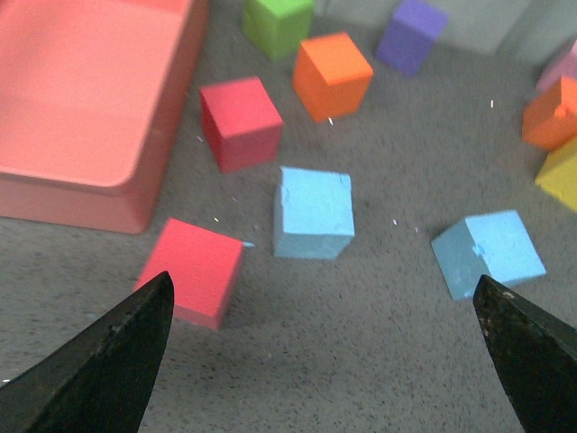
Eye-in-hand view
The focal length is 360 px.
Before approaching the green cube, the arm must first move 2.5 cm to the left and 5.7 cm up.
In the left-right direction, the block near 489,244 is displaced from the claw by 16.5 cm to the right.
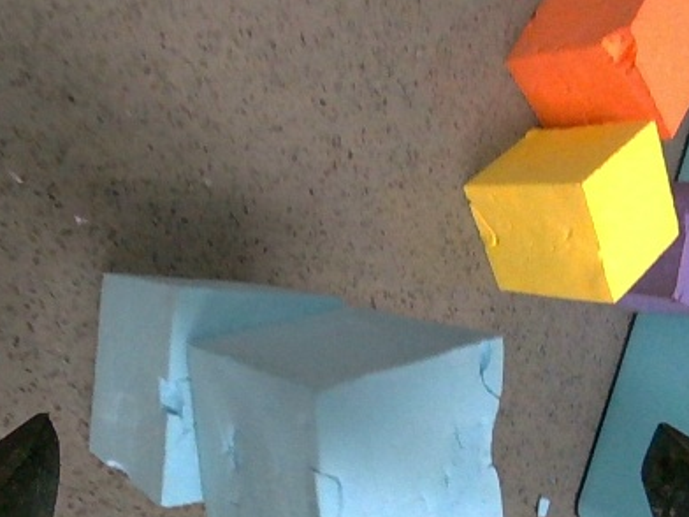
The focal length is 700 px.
Before approaching the block near 619,44, the arm must first move 13.3 cm to the right and 1.9 cm up.
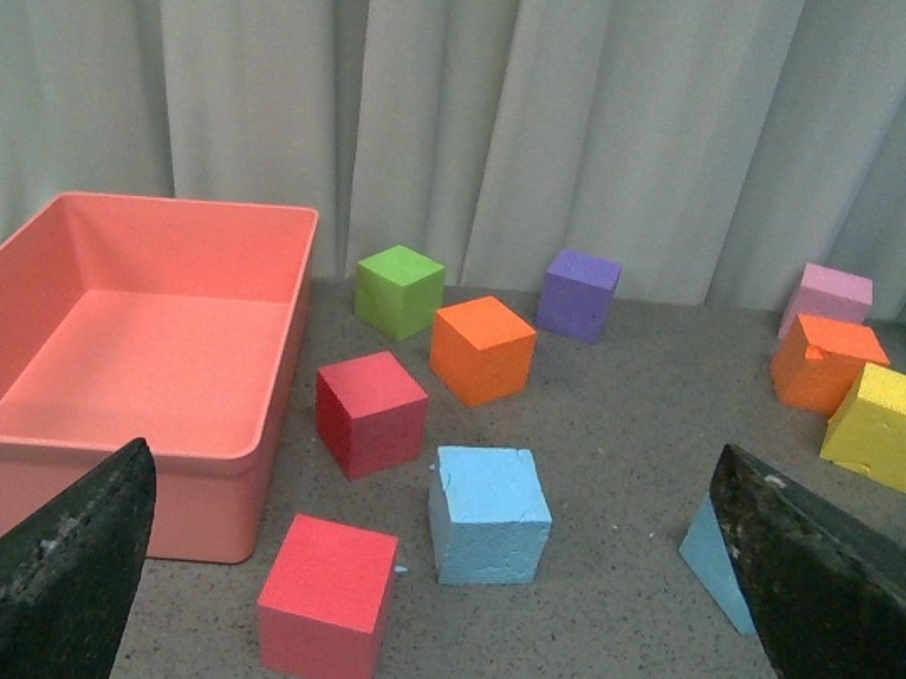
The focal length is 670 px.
Before approaching the block near 326,594, the arm must first move 3.1 cm to the left and 21.1 cm down.
